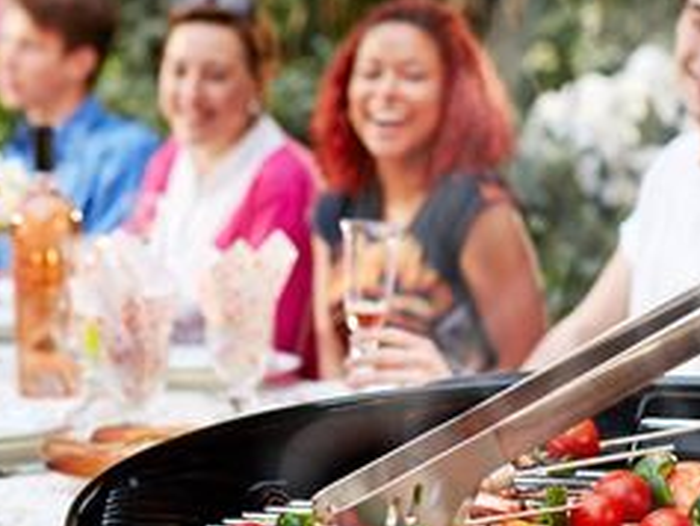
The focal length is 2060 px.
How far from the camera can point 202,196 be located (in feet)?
13.3

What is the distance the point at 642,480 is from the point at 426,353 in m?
0.90

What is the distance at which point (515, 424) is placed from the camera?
1.60 m

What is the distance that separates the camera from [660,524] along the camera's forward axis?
1756mm

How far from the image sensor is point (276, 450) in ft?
6.65

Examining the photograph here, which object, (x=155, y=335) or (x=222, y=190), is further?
(x=222, y=190)

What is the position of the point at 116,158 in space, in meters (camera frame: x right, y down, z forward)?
(-0.50, -0.23, 4.44)

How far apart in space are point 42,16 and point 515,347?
1.53 metres

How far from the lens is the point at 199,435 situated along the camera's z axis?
1.94m

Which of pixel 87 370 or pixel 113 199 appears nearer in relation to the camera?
pixel 87 370

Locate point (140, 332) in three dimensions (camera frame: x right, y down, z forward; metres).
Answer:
(-0.27, 0.09, 2.67)

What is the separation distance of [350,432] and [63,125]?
265 cm

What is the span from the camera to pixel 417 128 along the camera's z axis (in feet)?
11.9

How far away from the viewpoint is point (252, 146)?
13.2 ft

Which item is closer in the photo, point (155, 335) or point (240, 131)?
point (155, 335)

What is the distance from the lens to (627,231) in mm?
3162

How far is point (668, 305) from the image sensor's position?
1.60m

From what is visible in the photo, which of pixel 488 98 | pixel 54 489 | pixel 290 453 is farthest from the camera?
pixel 488 98

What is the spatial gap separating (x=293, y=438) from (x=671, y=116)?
2.56 metres

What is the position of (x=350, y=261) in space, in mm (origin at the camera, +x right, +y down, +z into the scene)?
(0, -2, 2680)

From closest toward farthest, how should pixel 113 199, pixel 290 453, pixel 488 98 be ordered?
1. pixel 290 453
2. pixel 488 98
3. pixel 113 199

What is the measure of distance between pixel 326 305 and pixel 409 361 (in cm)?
99

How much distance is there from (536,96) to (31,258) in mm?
2675
